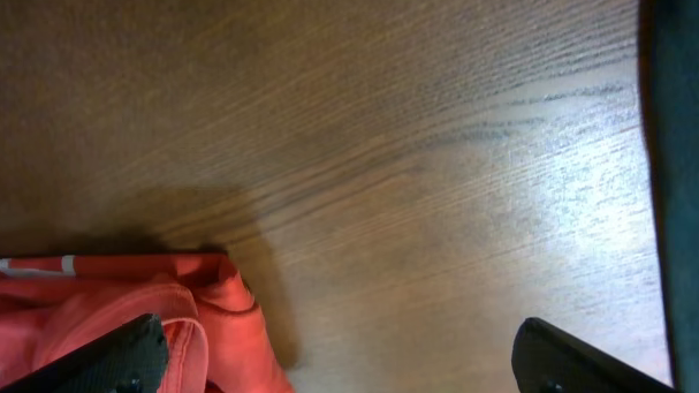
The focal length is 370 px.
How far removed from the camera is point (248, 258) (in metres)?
0.23

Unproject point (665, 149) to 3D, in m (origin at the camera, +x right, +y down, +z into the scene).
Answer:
(0.155, -0.023, 0.187)

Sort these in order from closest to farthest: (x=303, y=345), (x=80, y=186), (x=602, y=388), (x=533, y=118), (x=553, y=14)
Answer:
1. (x=602, y=388)
2. (x=553, y=14)
3. (x=533, y=118)
4. (x=80, y=186)
5. (x=303, y=345)

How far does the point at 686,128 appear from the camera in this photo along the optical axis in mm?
178

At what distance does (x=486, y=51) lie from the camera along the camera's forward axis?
0.17m

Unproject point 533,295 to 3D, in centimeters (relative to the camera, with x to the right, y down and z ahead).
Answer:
(11.9, 6.4, 24.2)

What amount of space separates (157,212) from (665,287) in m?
0.31

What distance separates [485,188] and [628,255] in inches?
4.04

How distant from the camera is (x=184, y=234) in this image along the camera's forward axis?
22.2 cm

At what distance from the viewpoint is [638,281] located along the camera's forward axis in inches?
9.21

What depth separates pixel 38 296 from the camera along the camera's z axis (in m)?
0.22

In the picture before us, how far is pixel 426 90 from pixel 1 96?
0.687ft

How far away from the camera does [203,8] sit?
0.16 metres

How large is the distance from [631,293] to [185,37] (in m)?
0.29

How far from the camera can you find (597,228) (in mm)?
214

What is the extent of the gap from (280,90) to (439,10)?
0.08 meters

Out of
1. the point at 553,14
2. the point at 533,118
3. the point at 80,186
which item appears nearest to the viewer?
the point at 553,14

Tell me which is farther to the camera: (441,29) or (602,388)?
(441,29)

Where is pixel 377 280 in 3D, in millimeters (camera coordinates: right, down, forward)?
(17, 54, 238)

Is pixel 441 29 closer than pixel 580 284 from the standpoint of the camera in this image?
Yes

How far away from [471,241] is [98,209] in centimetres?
22.0

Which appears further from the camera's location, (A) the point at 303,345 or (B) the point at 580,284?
(A) the point at 303,345

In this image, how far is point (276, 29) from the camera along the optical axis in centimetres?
16.2
